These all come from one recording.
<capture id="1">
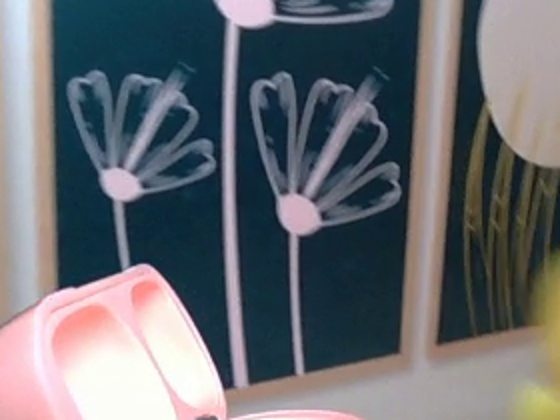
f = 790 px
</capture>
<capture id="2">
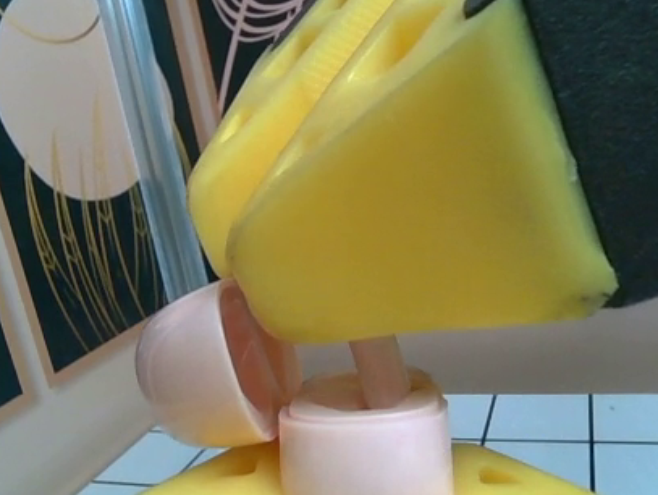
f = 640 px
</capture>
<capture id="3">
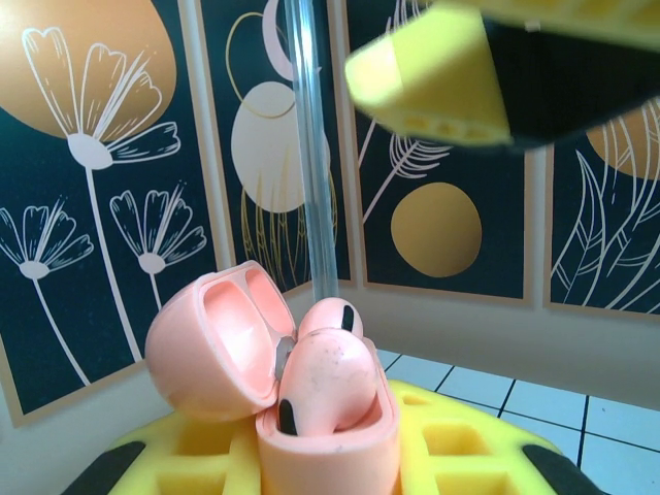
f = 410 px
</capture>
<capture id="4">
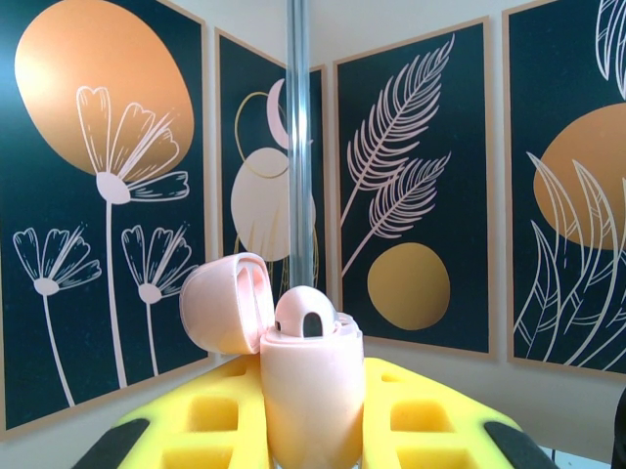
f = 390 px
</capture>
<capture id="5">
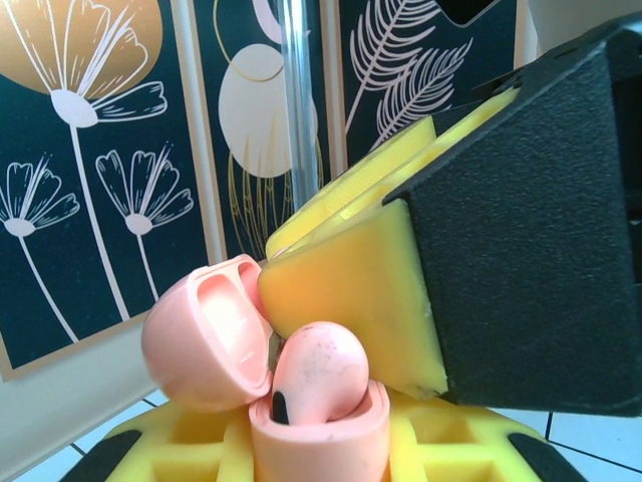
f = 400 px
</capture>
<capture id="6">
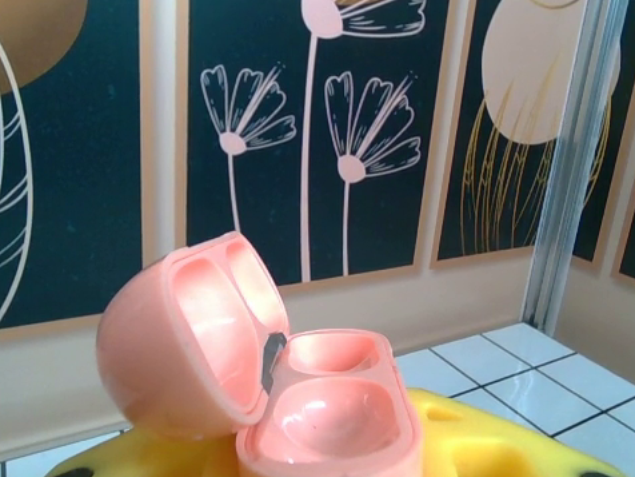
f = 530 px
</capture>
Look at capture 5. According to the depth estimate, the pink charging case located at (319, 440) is 2.0 inches from the camera.
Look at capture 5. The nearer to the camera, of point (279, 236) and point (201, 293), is point (201, 293).
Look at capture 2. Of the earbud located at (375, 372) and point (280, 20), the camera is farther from point (280, 20).
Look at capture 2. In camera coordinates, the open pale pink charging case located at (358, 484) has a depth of 2.6 inches.
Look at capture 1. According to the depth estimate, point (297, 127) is 24.0 inches from the camera.
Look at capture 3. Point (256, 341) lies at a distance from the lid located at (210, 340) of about 0.5 inches.
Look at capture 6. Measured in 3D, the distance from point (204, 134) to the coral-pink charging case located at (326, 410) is 18.4 inches.
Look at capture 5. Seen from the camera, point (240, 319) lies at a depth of 2.8 inches.
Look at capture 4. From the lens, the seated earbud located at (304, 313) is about 2.8 inches away.
